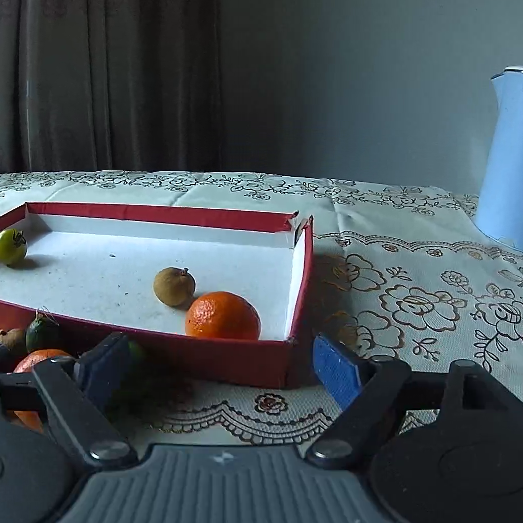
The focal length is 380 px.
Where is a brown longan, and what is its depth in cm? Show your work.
Position in the image: (174, 286)
Endpoints: (153, 288), (195, 288)
Size in pixels = 195 - 153 = 42 px
Physical size ≈ 3.1 cm
Depth = focal length · physical size / size in pixels = 380 · 3.1 / 42 = 28.0 cm
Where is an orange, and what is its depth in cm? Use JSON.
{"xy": [223, 316], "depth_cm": 20.1}
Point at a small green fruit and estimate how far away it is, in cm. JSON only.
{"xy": [42, 335], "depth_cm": 19.1}
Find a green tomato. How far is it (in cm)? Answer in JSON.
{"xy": [10, 246], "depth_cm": 31.5}
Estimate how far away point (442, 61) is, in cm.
80.0
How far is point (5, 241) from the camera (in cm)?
31.3
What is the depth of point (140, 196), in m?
0.512
